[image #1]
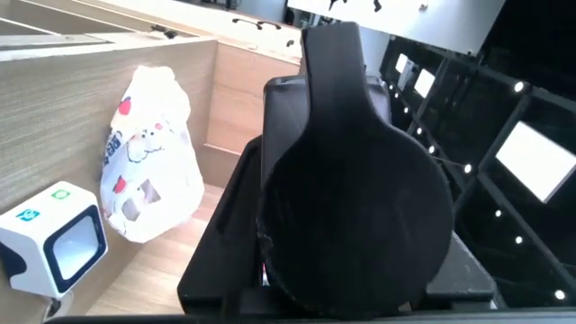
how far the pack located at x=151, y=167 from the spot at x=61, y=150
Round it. approximately 0.12 m
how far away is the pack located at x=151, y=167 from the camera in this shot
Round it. approximately 0.47 m
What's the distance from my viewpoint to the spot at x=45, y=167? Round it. approximately 0.36 m
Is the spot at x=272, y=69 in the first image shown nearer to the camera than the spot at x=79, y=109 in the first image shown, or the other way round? the spot at x=79, y=109 in the first image shown
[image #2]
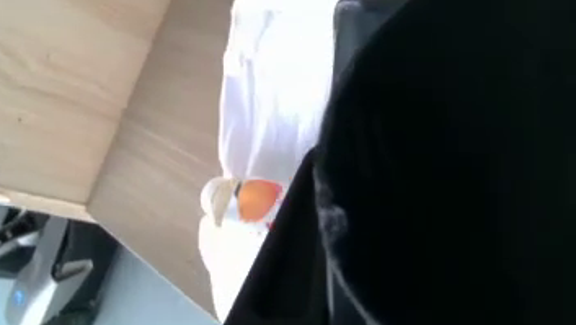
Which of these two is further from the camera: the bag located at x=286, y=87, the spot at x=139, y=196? the spot at x=139, y=196
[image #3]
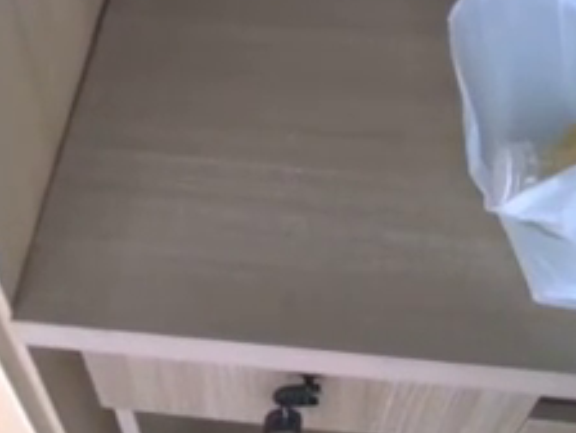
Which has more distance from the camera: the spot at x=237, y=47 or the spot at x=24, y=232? the spot at x=237, y=47
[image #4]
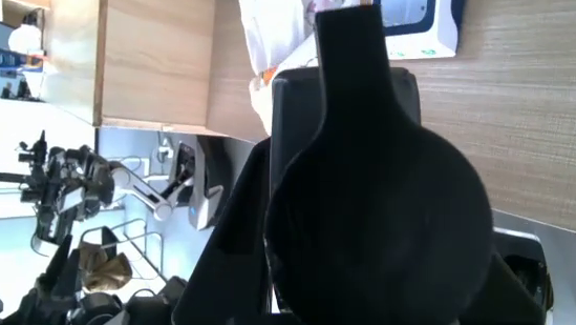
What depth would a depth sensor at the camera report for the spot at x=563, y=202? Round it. approximately 0.31 m
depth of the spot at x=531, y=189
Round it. approximately 0.33 m
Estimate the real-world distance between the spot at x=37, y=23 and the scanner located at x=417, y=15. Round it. approximately 1.84 m
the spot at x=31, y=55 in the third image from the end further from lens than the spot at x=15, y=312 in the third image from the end no
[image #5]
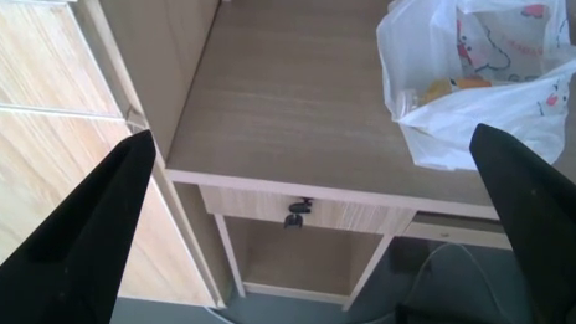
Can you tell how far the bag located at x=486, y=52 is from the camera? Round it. approximately 0.60 m
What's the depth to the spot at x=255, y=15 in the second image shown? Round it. approximately 0.45 m
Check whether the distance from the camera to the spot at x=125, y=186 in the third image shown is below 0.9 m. yes
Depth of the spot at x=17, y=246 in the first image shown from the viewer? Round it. approximately 0.33 m
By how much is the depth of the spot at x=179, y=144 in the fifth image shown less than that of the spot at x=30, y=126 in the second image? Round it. 0.17 m
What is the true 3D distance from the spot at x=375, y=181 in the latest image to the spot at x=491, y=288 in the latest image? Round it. approximately 0.81 m
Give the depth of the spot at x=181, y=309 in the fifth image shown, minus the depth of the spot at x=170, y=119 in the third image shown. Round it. 0.48 m
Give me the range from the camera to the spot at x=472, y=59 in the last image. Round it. approximately 0.59 m
